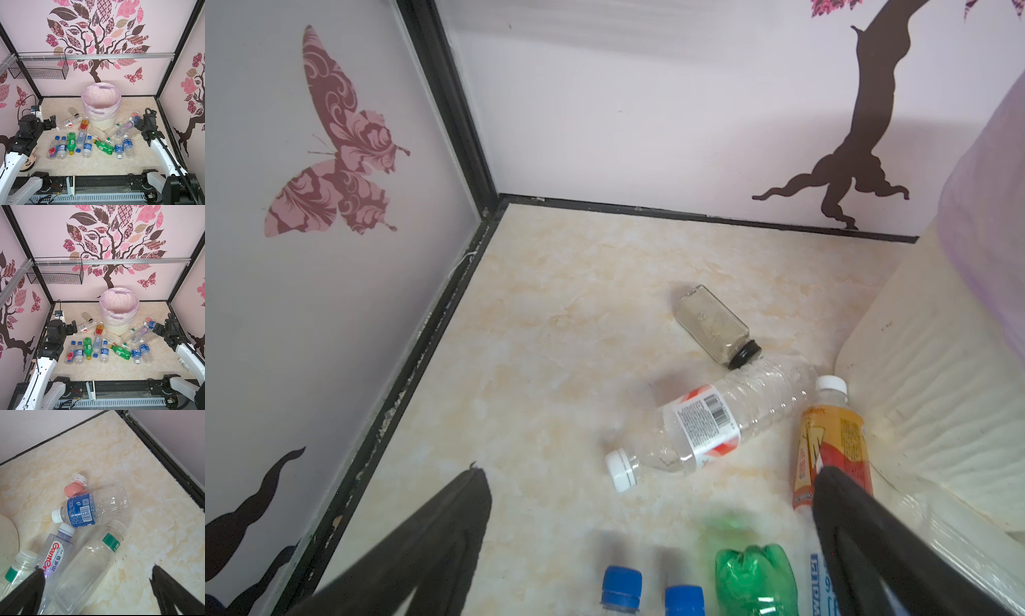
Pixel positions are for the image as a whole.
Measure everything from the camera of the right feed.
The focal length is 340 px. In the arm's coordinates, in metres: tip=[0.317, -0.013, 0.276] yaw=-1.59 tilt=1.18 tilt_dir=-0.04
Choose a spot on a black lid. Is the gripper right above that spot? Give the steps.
Black lid: pixel (744, 355)
Spot straight below the gripper: (635, 567)
Gap right in the picture ≈ 0.119 m
Gap up in the picture ≈ 0.176 m
Picture right, in the arm's axes = (cos(yaw), sin(yaw)) = (cos(-1.59), sin(-1.59)) = (-0.019, -1.000)
Picture up, in the arm's axes = (-sin(yaw), cos(yaw)) = (1.000, -0.019)
Move = gap right × picture right + gap up × picture up = 0.119 × (-0.019, -1.000) + 0.176 × (1.000, -0.019) = (0.174, -0.122) m
Target = tip + move = (0.317, -0.013) + (0.174, -0.122) = (0.491, -0.135) m
Distance to move = √(0.174² + (-0.122)²) = 0.213 m
Lined up (within 0.02 m)? 0.213 ≥ 0.02, so no
